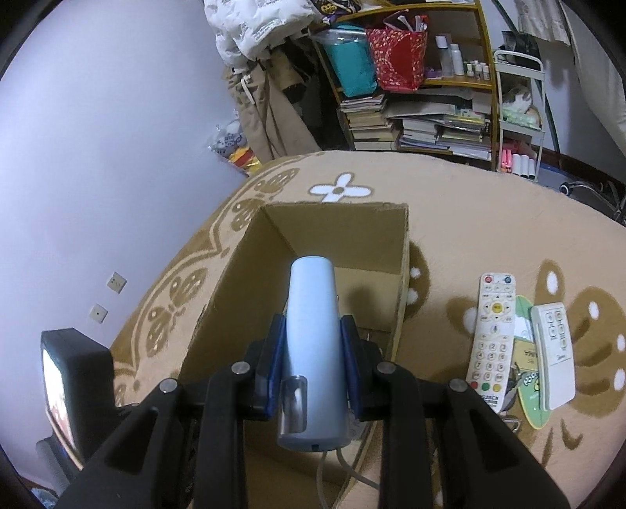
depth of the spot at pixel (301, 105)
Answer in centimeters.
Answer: 101.4 cm.
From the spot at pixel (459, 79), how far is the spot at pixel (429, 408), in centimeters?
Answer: 102.9 cm.
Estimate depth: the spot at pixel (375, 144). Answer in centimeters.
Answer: 99.7 cm.
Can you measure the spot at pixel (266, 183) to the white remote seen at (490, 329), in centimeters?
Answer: 50.0 cm.
